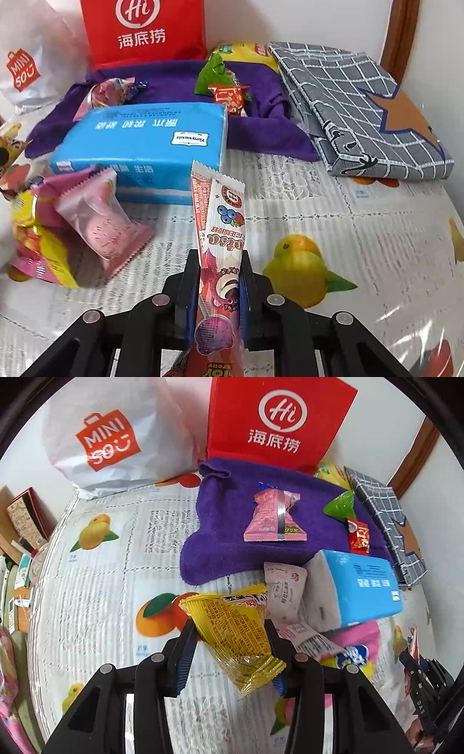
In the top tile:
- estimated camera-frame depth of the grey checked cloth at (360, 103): 313 mm
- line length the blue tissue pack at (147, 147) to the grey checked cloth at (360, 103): 335 mm
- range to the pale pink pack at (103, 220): 139 mm
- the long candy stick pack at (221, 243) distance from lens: 103 mm
